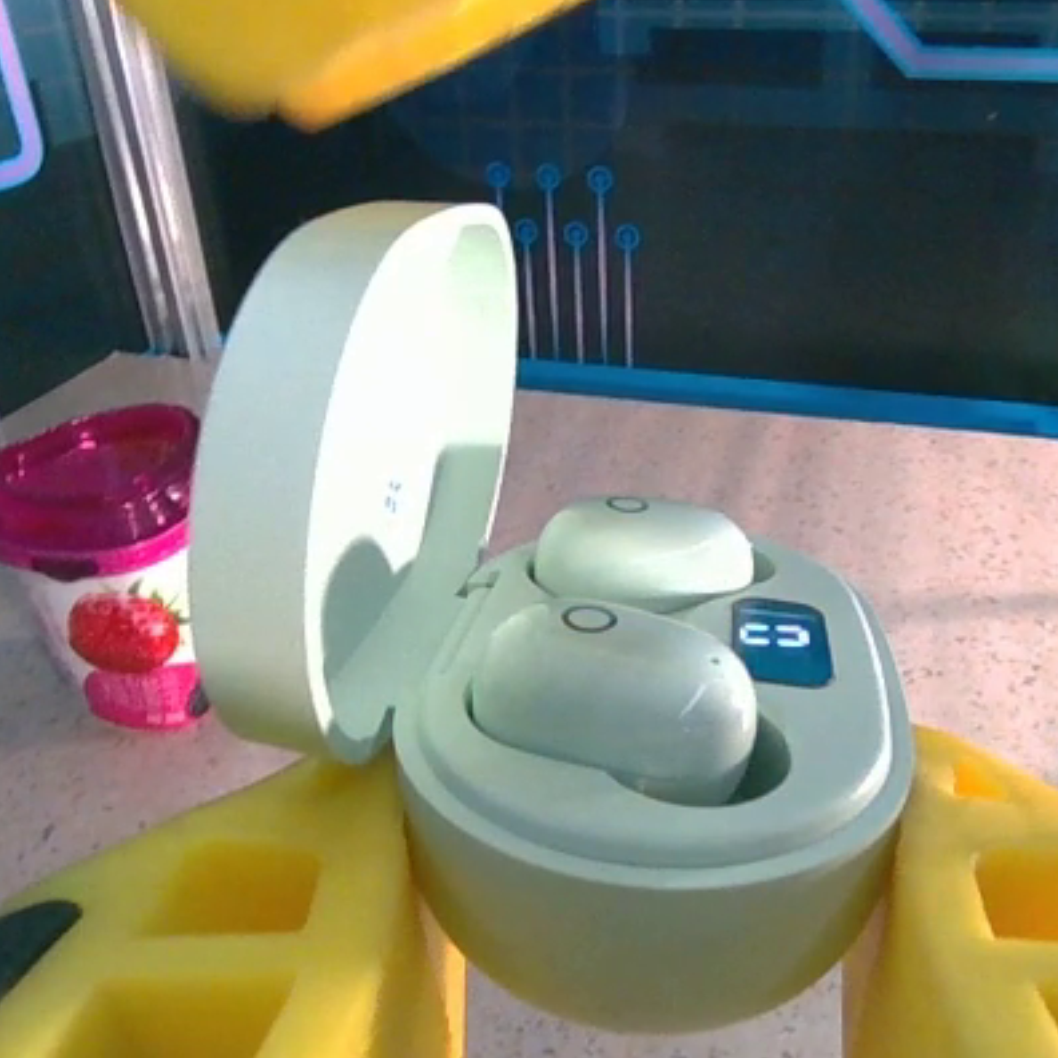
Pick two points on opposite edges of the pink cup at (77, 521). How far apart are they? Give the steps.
True size ≈ 11.0 cm
Endpoints: (75, 420), (83, 695)
Size in the image = √((83 − 75)² + (695 − 420)²) = 275 px
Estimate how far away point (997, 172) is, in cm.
63.2
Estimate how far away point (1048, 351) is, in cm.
67.1
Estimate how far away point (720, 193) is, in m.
0.683
